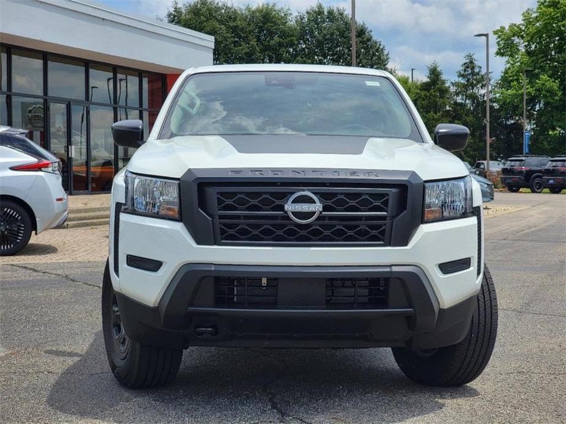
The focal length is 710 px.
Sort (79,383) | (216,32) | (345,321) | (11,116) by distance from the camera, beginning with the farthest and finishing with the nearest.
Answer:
(216,32) > (11,116) > (79,383) > (345,321)

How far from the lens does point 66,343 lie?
189 inches

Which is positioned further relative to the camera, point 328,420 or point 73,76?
point 73,76

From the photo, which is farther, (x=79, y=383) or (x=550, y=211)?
(x=550, y=211)

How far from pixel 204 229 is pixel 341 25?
50.4m

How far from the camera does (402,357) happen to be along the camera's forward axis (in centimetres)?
403

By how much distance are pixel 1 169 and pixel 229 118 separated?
19.2 feet

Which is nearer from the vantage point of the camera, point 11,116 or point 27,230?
point 27,230

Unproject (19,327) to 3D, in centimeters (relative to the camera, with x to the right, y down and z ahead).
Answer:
(-196, 86, 527)

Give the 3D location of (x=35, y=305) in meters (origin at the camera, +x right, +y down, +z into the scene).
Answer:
(-2.13, 0.81, 6.09)

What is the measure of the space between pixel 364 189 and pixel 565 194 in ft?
107

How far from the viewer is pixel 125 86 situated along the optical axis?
21.7 meters

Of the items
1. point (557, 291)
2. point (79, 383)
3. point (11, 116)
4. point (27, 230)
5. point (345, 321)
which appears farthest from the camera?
point (11, 116)

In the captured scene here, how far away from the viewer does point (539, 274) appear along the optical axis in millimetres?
8188

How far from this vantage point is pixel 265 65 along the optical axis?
4.82 m

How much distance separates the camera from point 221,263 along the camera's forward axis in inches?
120

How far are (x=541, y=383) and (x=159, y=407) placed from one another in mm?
2068

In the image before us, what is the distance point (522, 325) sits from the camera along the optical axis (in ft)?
17.9

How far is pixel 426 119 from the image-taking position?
72.9 metres

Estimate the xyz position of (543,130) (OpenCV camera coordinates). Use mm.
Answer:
(17596, -5527, 47875)

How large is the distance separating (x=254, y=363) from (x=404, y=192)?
5.43ft

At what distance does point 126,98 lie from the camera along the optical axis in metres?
21.6

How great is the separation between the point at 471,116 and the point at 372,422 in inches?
2978
